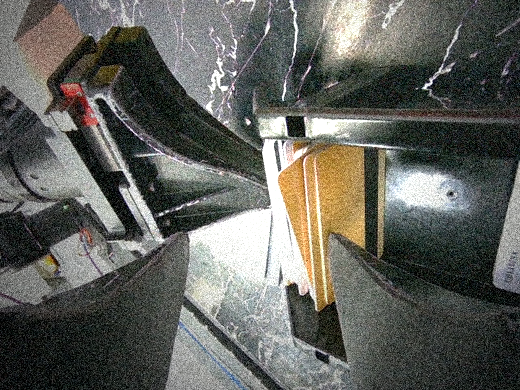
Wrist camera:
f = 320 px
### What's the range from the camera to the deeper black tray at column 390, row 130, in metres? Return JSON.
{"estimate_m": 0.081}

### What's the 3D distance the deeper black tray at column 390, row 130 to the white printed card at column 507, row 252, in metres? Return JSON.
{"estimate_m": 0.117}

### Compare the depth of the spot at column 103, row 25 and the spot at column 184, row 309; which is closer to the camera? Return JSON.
{"estimate": "spot at column 103, row 25"}

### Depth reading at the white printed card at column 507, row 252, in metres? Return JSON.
{"estimate_m": 0.150}

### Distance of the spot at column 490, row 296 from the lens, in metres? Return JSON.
{"estimate_m": 0.160}

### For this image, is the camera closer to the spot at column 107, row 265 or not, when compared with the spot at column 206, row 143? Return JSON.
{"estimate": false}

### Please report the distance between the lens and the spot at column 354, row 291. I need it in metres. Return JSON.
{"estimate_m": 0.107}

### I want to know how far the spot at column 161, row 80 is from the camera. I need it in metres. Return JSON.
{"estimate_m": 0.169}

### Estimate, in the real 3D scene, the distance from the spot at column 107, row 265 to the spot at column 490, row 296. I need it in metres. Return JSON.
{"estimate_m": 0.606}

